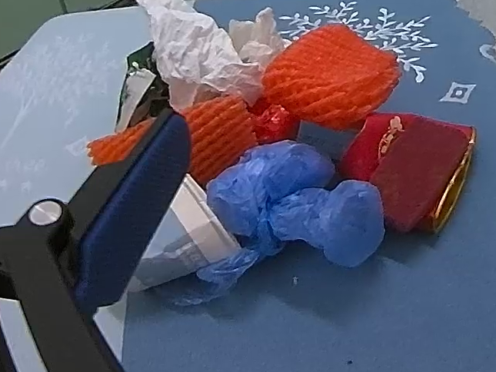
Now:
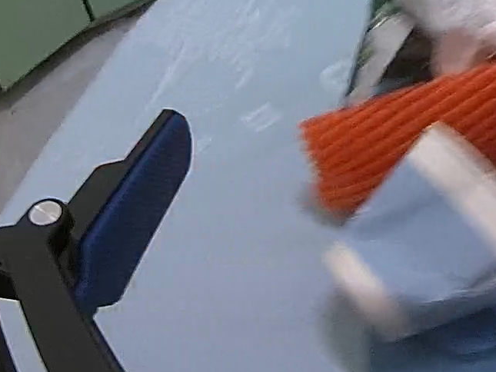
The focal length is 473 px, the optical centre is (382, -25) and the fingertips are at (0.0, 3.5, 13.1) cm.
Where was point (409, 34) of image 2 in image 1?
[152, 82]
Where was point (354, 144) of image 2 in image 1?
[117, 160]
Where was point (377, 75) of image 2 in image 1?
[131, 111]
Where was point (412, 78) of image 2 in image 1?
[157, 114]
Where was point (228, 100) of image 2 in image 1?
[58, 134]
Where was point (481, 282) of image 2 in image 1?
[172, 248]
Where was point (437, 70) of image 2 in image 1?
[173, 107]
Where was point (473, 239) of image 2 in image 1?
[167, 221]
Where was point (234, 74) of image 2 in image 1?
[65, 115]
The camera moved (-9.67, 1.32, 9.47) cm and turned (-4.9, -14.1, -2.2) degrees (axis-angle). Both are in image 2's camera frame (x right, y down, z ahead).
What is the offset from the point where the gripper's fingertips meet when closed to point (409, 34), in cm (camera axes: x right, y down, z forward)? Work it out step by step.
Same point in image 1: (152, 82)
Lens distortion: too large to triangulate
Depth ≈ 23.0 cm
Right of the camera = (x - centre x) · depth / focal length = (409 - 382) · 23.0 / 473 = 1.3 cm
Down from the camera = (y - centre y) · depth / focal length = (34 - (-25)) · 23.0 / 473 = 2.9 cm
Offset = (right, down, depth) - fingertips = (1.3, 2.9, 23.0) - (0.0, 3.5, 13.1) = (1.3, -0.6, 9.9) cm
Between the fingers? no
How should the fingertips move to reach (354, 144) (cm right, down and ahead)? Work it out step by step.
Same point in image 1: (117, 160)
Lens distortion: too large to triangulate
Depth ≈ 20.9 cm
Right of the camera ≈ -1.3 cm
Down from the camera ≈ 7.9 cm
Offset = (right, down, depth) - fingertips = (-1.3, 7.9, 20.9) - (0.0, 3.5, 13.1) = (-1.3, 4.4, 7.8) cm
Between the fingers? no
